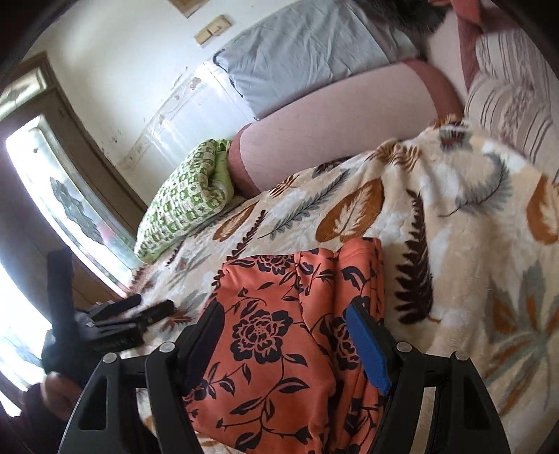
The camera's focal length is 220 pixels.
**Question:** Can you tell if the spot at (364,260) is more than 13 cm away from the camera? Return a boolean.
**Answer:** true

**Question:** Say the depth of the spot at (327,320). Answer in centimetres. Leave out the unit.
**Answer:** 18.9

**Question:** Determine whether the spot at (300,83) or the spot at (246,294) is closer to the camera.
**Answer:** spot at (246,294)

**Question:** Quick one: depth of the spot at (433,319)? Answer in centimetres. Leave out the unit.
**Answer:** 15.9

